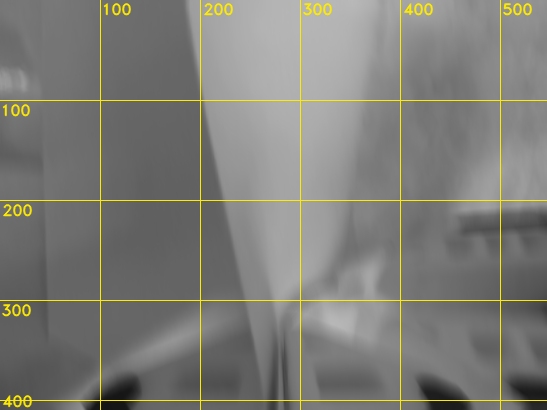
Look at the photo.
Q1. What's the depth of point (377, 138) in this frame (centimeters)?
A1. 14.3 centimeters

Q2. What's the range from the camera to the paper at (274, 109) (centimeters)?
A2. 10.6 centimeters

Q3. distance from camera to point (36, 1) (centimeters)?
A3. 6.3 centimeters

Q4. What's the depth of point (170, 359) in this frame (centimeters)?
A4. 7.2 centimeters

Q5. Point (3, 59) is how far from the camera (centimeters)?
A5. 6.3 centimeters

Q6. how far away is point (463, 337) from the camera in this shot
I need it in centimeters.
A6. 9.3 centimeters

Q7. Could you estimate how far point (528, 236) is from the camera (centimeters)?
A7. 12.5 centimeters

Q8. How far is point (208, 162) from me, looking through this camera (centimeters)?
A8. 9.5 centimeters

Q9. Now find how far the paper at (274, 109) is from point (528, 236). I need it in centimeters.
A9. 8.9 centimeters

